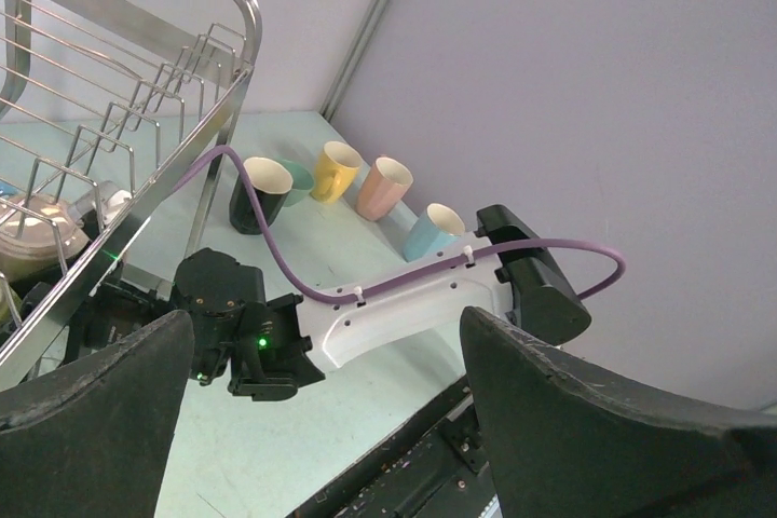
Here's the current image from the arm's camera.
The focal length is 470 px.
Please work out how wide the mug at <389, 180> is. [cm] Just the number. 7.5
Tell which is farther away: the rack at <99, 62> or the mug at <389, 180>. mug
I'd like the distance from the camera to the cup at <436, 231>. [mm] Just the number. 836
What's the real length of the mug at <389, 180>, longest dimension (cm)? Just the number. 12.7
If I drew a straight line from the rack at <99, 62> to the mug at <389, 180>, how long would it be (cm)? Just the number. 52.4
